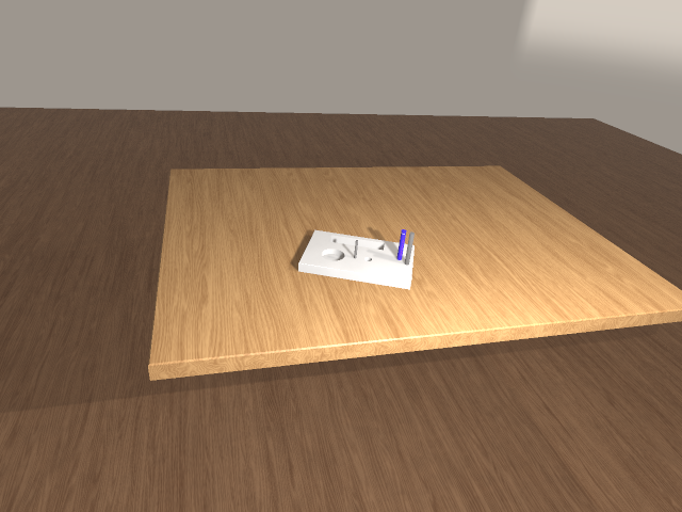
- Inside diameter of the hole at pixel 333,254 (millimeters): 43
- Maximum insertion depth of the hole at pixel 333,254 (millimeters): 11
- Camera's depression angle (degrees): 30
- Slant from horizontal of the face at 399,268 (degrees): 1
